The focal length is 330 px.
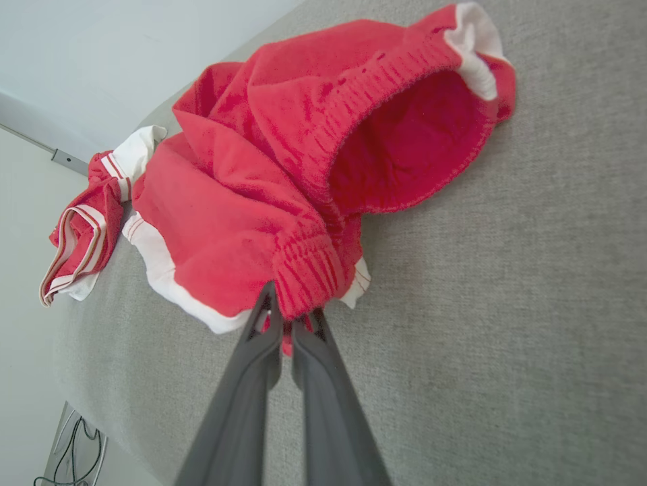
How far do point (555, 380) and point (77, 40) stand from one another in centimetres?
99.5

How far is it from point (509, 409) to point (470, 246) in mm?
62

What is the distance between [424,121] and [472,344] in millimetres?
91

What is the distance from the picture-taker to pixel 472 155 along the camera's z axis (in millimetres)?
143

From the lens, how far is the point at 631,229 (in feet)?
0.383

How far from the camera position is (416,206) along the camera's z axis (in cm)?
16.4

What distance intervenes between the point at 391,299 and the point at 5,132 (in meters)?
1.190

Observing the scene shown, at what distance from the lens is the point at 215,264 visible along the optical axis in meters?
0.123

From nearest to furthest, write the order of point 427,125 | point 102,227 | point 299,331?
point 299,331, point 427,125, point 102,227

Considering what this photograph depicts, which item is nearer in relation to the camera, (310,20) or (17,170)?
(310,20)

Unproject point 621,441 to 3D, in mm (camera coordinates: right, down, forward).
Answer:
(91, 60, 104)

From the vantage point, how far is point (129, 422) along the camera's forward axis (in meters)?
0.256

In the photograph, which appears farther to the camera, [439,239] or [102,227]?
[102,227]

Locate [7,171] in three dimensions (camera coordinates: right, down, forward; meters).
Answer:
(-0.888, -0.203, 0.822)

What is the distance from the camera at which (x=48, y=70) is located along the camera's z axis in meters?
0.764

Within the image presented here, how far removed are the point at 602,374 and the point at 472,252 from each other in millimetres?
58

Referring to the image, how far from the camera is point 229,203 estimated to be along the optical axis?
0.387ft

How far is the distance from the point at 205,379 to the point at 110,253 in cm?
24.1

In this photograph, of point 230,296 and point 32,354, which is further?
point 32,354

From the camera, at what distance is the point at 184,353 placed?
0.782 ft

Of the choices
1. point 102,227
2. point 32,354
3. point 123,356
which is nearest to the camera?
point 123,356

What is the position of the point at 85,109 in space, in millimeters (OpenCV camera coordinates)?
(-704, -396, 901)

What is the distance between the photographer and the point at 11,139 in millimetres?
831
